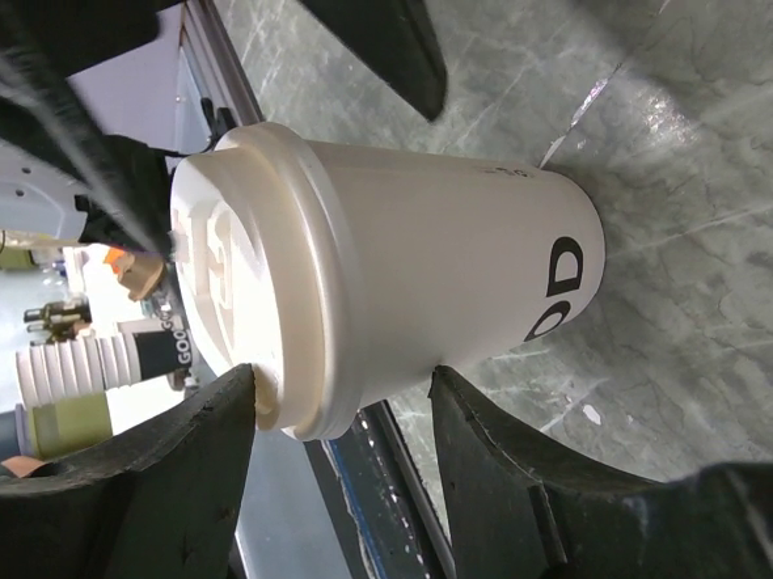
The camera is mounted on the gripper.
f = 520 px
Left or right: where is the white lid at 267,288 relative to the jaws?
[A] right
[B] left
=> B
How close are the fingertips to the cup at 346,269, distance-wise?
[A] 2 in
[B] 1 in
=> A
